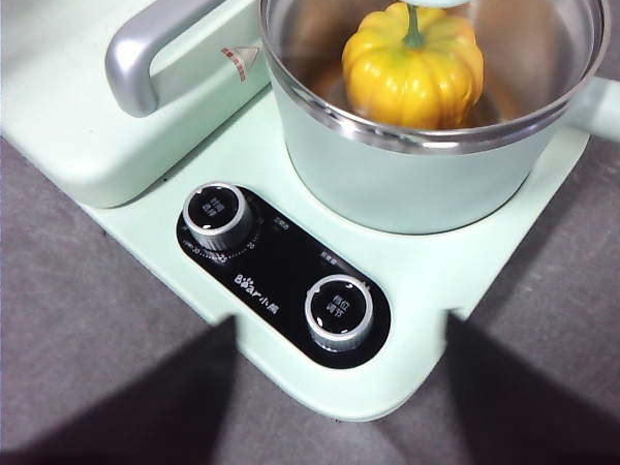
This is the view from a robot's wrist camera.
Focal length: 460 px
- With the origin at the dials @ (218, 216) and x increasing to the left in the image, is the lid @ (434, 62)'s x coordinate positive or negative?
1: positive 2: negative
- 2
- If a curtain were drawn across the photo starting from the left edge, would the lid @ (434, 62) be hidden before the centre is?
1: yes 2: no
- 2
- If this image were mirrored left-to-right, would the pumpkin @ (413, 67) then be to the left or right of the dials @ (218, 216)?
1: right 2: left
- 2
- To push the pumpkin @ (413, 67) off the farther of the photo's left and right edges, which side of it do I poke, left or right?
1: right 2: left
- 1
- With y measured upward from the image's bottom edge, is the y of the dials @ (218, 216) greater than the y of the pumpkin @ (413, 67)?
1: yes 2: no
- 2
